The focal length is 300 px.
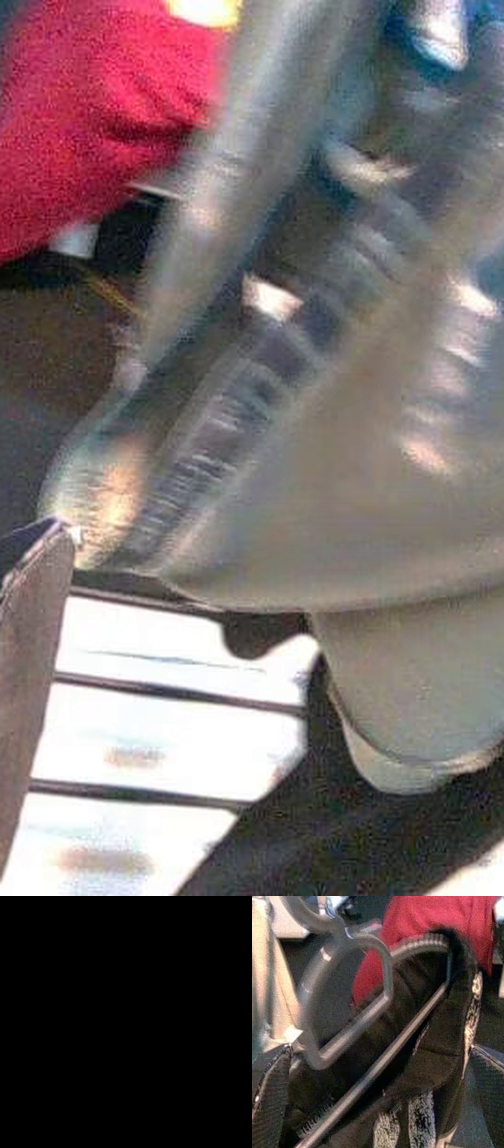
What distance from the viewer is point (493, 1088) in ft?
0.309

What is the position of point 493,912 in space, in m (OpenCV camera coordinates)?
(0.372, -0.353, 0.983)

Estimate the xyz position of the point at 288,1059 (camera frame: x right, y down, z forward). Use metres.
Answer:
(-0.031, 0.013, 0.102)

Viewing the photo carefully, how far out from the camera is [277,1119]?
8.8 centimetres

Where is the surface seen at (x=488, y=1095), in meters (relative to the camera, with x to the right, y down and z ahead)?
(0.034, 0.023, 0.097)

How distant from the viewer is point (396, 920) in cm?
107.5

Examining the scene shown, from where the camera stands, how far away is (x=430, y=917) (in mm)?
1033

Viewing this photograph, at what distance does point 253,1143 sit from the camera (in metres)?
0.072

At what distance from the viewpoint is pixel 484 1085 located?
0.328 feet

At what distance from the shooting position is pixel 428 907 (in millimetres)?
1052

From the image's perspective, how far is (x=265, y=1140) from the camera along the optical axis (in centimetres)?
7.8

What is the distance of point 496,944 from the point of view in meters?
0.966
